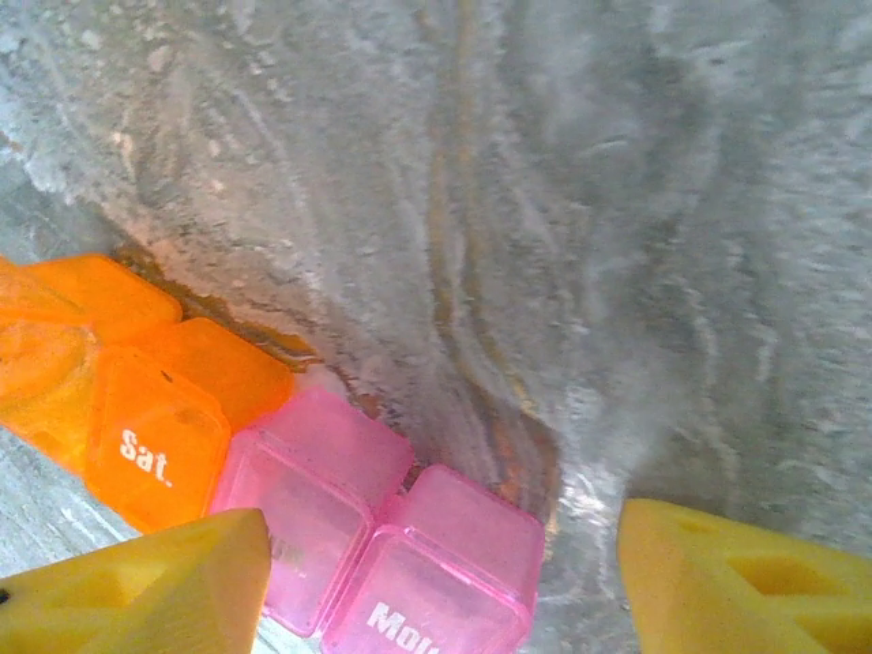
From the camera's view, which of right or left makes the statement 'the pink cubes at x=395, y=545 lies to the ___ of the orange cubes at x=136, y=409' true?
Right
Would the orange cubes at x=136, y=409 have to move leftward in the picture to reach its centre?
No
